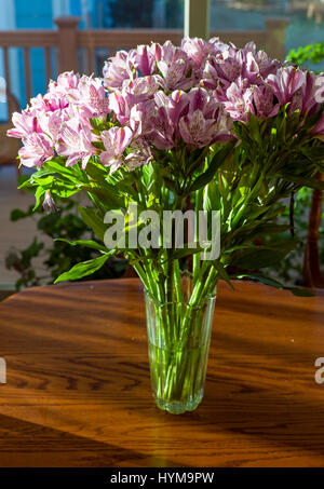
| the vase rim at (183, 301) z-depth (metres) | 1.60 |
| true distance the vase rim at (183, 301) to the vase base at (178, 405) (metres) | 0.18 |
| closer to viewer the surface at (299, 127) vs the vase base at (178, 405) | surface at (299, 127) |
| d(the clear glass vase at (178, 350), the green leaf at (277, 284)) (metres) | 0.20 |
